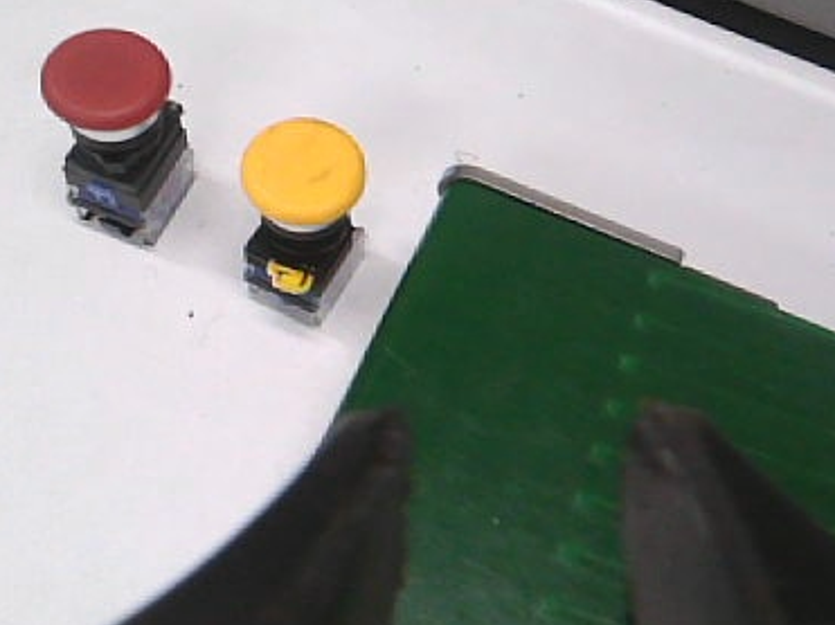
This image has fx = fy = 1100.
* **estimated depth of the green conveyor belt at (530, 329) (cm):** 33
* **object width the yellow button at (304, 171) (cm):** 4
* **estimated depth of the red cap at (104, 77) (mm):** 341
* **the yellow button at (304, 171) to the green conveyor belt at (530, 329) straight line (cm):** 8
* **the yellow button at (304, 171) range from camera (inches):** 13
